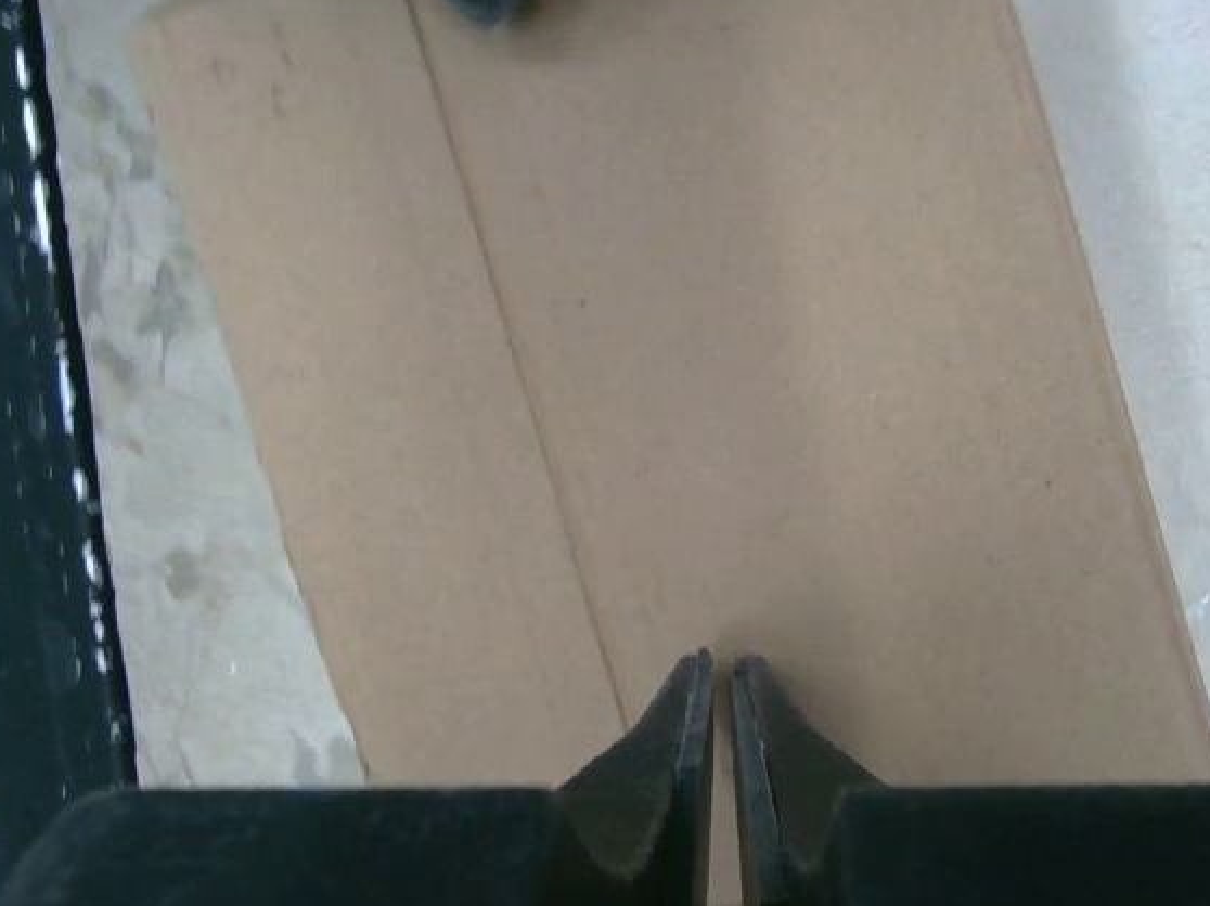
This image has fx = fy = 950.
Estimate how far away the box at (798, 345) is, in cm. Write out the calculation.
Actual size ≈ 13.9 cm
Edges: (276, 490), (1085, 267)
Size in the image = √((1085 − 276)² + (490 − 267)²) = 839 px
Distance from the camera = focal length × actual size ÷ size in the image = 950 × 13.9 ÷ 839 = 15.7 cm
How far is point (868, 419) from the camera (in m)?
0.14
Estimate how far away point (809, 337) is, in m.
0.15
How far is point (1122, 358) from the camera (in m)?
0.18
